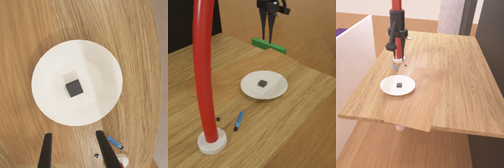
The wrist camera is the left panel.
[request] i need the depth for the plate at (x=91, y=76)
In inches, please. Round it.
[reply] I'd say 12 in.
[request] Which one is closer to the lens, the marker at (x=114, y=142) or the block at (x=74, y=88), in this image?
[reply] The block is nearer the lens.
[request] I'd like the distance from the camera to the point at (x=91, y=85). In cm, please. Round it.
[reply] The camera is 30 cm from the point at (x=91, y=85).
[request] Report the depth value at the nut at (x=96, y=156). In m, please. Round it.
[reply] About 0.39 m.
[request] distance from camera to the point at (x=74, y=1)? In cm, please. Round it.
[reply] Estimated at 24 cm.
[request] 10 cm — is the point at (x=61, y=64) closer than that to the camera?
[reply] No
